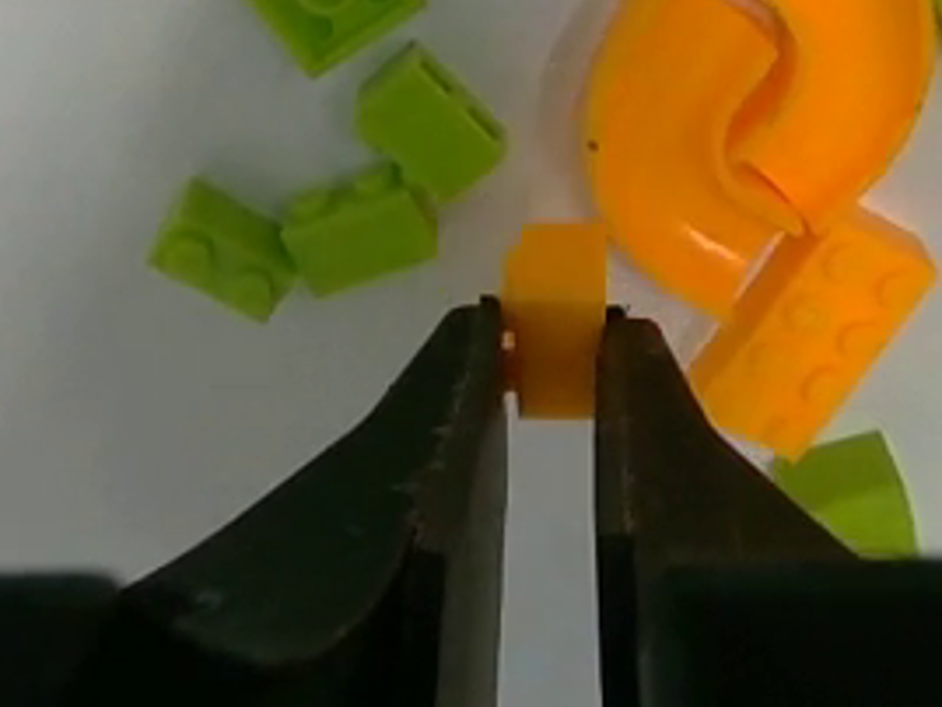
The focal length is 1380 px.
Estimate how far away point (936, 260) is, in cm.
17.5
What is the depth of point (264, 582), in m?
0.08
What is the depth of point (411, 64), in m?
0.15
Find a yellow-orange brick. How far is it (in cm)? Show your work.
Pixel: (835, 295)
Opposite edges: (753, 284), (865, 368)
Apparent size = √((865 − 753)² + (368 − 284)²) = 140 px
Actual size ≈ 1.8 cm
Depth = focal length × actual size ÷ apparent size = 1380 × 1.8 ÷ 140 = 17.7 cm
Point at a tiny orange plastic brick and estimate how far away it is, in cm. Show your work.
Pixel: (555, 264)
Opposite edges: (555, 225), (555, 418)
Apparent size = 418 − 225 = 193 px
Actual size ≈ 2.0 cm
Depth = focal length × actual size ÷ apparent size = 1380 × 2.0 ÷ 193 = 14.3 cm
